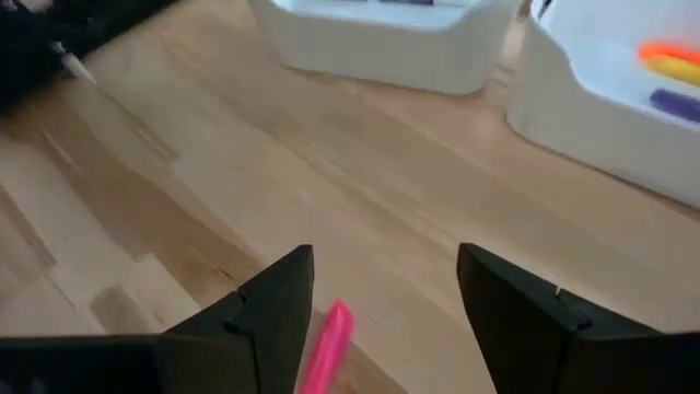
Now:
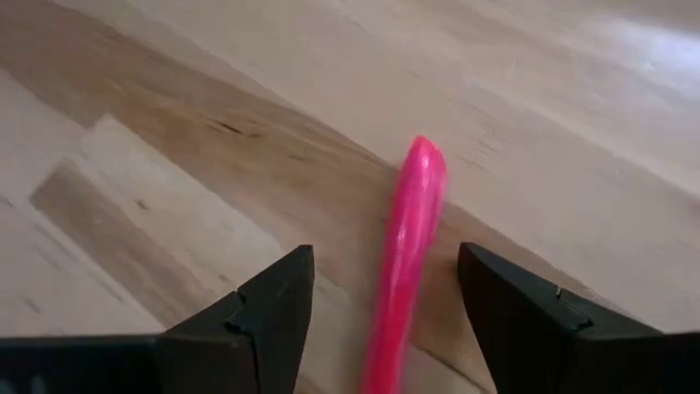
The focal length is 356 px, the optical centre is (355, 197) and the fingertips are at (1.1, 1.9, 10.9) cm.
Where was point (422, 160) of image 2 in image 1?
[339, 317]
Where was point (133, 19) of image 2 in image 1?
[181, 191]
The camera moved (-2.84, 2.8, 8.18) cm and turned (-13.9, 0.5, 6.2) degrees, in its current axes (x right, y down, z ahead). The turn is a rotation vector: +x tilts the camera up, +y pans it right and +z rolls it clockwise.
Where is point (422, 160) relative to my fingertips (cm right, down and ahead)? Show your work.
Same point in image 1: (339, 317)
Lens distortion: small
With the camera's turn undone = (339, 317) rotated by (13.9, -0.5, -6.2) degrees = (345, 228)
Shift in x = 345 - 422 = -77 px
Pixels from centre = 345 - 355 = -10 px
Depth = (focal length * move right - pixels from centre * move ahead) / shift = (356 * (-2.84) - (-10) * 8.18) / (-77) = (-1011.04 - (-81.8)) / (-77) = -929.24 / (-77) = 12.1 cm
Right of the camera = (x - centre x) * depth / focal length = (422 - 355) * 12.1 / 356 = 2.3 cm
Down from the camera = (y - centre y) * depth / focal length = (160 - 197) * 12.1 / 356 = -1.3 cm
From the fingertips = (right, down, depth) - fingertips = (2.3, -1.3, 12.1) - (1.1, 1.9, 10.9) = (1.2, -3.2, 1.2) cm
Is that point where the fingertips would close? no
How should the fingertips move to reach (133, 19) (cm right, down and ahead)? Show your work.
Same point in image 1: (181, 191)
Lens distortion: small
With the camera's turn undone = (181, 191) rotated by (13.9, -0.5, -6.2) degrees = (168, 122)
Shift in y = 122 - 19 = 103 px
Pixels from centre = 122 - 197 = -75 px
Depth = (focal length * move down - pixels from centre * move ahead) / shift = (356 * 2.8 - (-75) * 8.18) / 103 = (996.8 - (-613.5)) / 103 = 1610.3 / 103 = 15.6 cm
Right of the camera: about -9.9 cm
Down from the camera: about -7.9 cm
From the fingertips = (right, down, depth) - fingertips = (-9.9, -7.9, 15.6) - (1.1, 1.9, 10.9) = (-11.0, -9.8, 4.7) cm
Is that point where the fingertips would close? no
